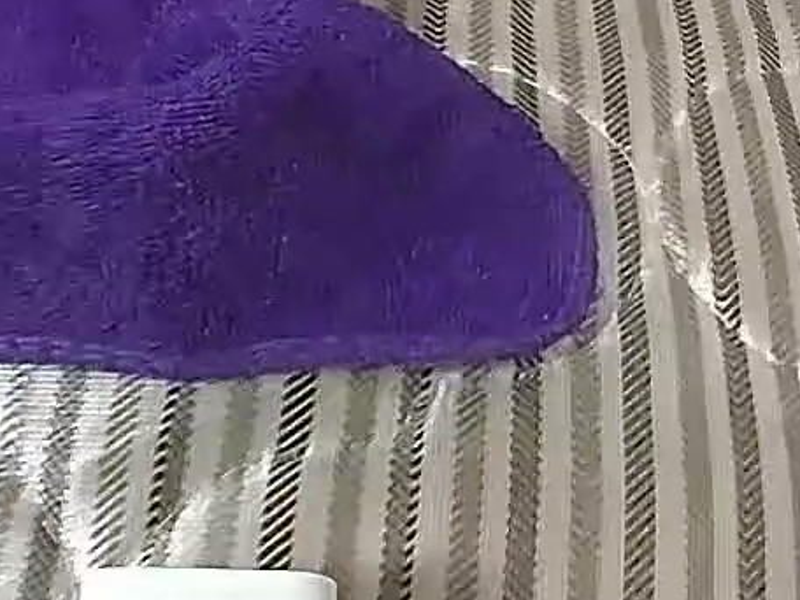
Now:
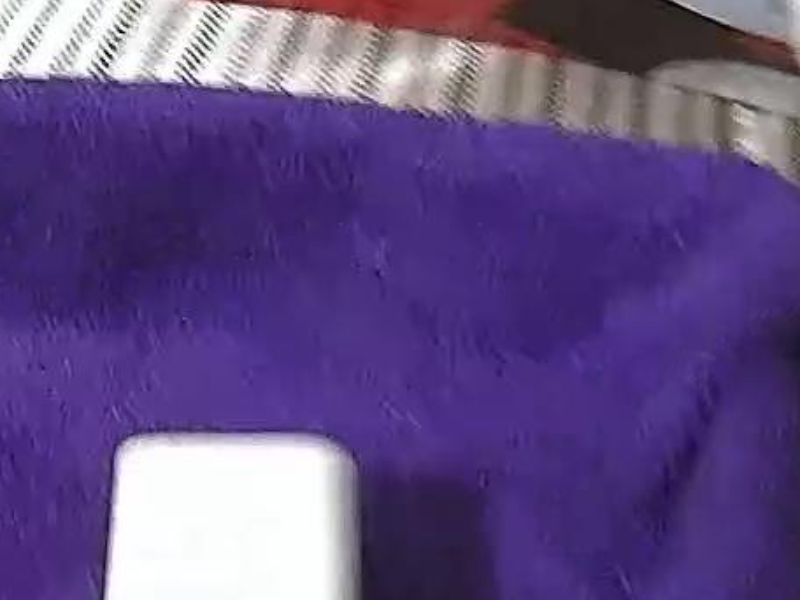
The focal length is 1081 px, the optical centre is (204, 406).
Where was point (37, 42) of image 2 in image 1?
out of view
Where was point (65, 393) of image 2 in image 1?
out of view
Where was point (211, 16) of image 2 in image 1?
out of view
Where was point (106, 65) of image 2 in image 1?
out of view
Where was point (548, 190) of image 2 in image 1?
out of view
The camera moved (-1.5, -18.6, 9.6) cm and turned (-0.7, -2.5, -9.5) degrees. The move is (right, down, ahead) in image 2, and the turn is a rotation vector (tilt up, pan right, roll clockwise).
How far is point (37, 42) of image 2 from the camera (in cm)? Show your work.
Match in image 1: out of view, so can't triangulate
Depth ~ 19.5 cm
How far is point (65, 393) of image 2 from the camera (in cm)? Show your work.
Match in image 1: out of view, so can't triangulate
Depth ~ 14.9 cm
